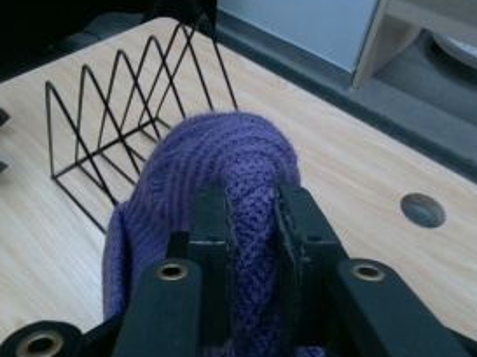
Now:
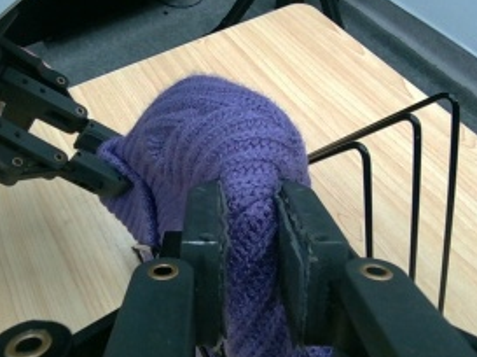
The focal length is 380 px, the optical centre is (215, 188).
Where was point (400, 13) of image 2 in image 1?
[270, 37]
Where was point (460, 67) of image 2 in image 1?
[322, 73]
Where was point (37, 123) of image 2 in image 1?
out of view
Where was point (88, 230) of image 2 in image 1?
[17, 175]
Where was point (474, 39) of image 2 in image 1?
[326, 49]
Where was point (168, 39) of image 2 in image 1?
hidden
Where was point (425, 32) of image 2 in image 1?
[291, 49]
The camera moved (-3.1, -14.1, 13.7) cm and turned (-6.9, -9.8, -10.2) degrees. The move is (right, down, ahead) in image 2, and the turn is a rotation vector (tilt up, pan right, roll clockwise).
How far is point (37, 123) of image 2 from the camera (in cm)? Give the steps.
Match in image 1: out of view, so can't triangulate
Estimated depth ≈ 40.3 cm
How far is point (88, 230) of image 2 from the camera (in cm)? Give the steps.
Match in image 1: (17, 175)
Lens distortion: small
Corrected for the turn = (17, 175) rotated by (6.9, 9.8, 10.2) degrees = (100, 104)
Disparity in y = 104 − 230 = -126 px
Pixels from centre = 104 − 188 = -84 px
Depth = (focal length × move down − pixels from centre × move ahead) ÷ disparity = (380 × (-14.1) − (-84) × 13.7) ÷ (-126) = (-5358 − (-1150.8)) ÷ (-126) = -4207.2 ÷ (-126) = 33.4 cm
